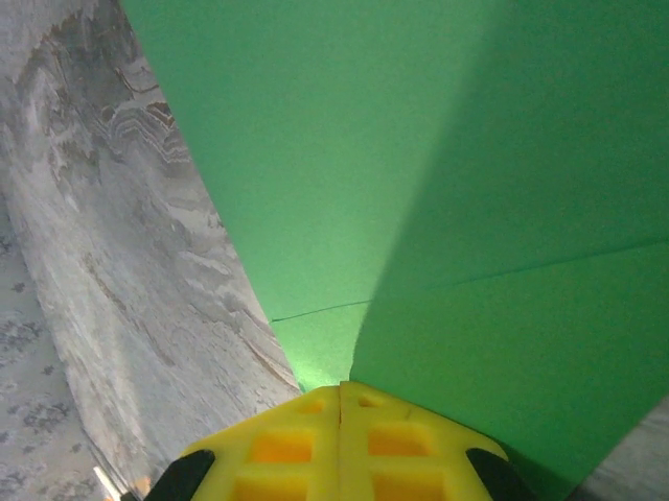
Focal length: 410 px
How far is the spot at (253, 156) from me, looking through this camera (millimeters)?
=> 92 millimetres.
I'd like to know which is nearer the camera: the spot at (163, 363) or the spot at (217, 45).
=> The spot at (217, 45).
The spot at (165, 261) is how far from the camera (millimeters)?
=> 155 millimetres.
